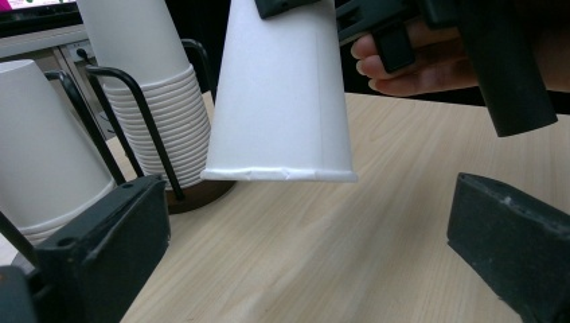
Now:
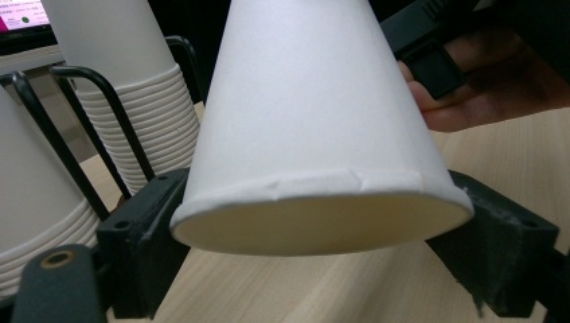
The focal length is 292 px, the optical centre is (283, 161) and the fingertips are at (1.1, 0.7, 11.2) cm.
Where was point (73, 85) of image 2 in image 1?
[100, 80]
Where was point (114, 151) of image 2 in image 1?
[135, 139]
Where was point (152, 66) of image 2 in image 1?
[170, 67]
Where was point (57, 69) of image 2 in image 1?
[89, 68]
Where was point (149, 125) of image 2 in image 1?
[167, 118]
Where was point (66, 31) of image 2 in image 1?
[100, 34]
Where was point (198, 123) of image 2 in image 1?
[207, 117]
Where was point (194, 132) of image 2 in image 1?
[204, 125]
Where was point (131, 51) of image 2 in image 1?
[153, 54]
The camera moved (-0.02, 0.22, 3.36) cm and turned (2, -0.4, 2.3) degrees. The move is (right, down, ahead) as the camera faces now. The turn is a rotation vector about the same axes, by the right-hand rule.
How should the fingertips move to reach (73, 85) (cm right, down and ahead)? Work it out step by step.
Match in image 1: (100, 80)
Lens distortion: small
Without the rotation = (100, 80) rotated by (-2, 0.4, -2.3) degrees = (102, 98)
Shift in x = 102 − 73 = 29 px
Pixels from centre = 102 − 283 = -181 px
Depth = (focal length × move right − pixels from centre × move ahead) / shift = (292 × (-0.02) − (-181) × 3.36) / 29 = (-5.84 − (-608.16)) / 29 = 602.32 / 29 = 20.8 cm
Right of the camera ≈ -15.2 cm
Down from the camera ≈ -5.4 cm
From the fingertips = (right, down, depth) − fingertips = (-15.2, -5.4, 20.8) − (1.1, 0.7, 11.2) = (-16.3, -6.1, 9.6) cm
If I closed now, would that point be between the fingertips? no
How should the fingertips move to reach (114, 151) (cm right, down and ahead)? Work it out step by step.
Match in image 1: (135, 139)
Lens distortion: small
Without the rotation = (135, 139) rotated by (-2, 0.4, -2.3) degrees = (137, 155)
Shift in x = 137 − 114 = 23 px
Pixels from centre = 137 − 283 = -146 px
Depth = (focal length × move right − pixels from centre × move ahead) / shift = (292 × (-0.02) − (-146) × 3.36) / 23 = (-5.84 − (-490.56)) / 23 = 484.72 / 23 = 21.1 cm
Right of the camera = (x − centre x) × depth / focal length = (114 − 283) × 21.1 / 292 = -12.2 cm
Down from the camera = (y − centre y) × depth / focal length = (151 − 161) × 21.1 / 292 = -0.7 cm
From the fingertips = (right, down, depth) − fingertips = (-12.2, -0.7, 21.1) − (1.1, 0.7, 11.2) = (-13.3, -1.4, 9.9) cm
If I closed now, would that point be between the fingertips? no
